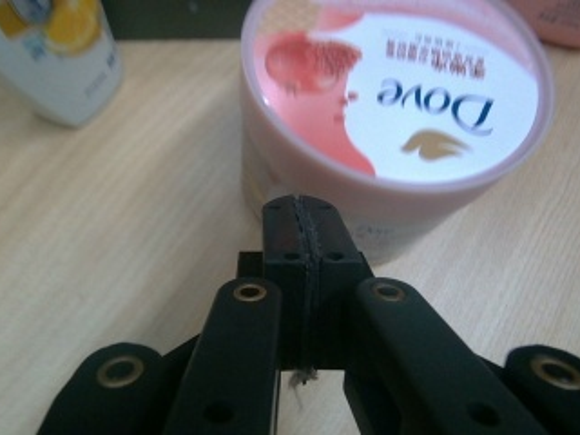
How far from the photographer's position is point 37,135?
175 mm

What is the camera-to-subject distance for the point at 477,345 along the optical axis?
161 millimetres

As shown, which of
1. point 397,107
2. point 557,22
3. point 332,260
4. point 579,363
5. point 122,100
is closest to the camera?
point 579,363

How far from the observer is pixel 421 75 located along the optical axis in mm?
120

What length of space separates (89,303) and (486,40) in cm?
16.6

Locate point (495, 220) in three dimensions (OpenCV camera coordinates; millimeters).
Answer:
(93, 1, 186)

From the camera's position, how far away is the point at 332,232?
91mm

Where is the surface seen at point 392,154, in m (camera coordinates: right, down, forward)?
(0.028, -0.017, 0.110)

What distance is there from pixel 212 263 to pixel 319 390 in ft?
0.21

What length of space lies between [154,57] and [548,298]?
8.56 inches

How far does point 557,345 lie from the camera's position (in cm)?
16.5

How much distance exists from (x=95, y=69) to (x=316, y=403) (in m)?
0.17

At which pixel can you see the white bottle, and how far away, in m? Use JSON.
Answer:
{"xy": [31, 55], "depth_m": 0.137}

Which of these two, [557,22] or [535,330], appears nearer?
[535,330]

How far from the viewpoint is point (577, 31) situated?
227 millimetres

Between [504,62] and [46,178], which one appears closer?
[504,62]

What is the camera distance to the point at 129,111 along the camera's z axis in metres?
0.19

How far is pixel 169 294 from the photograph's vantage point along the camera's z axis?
0.15 m
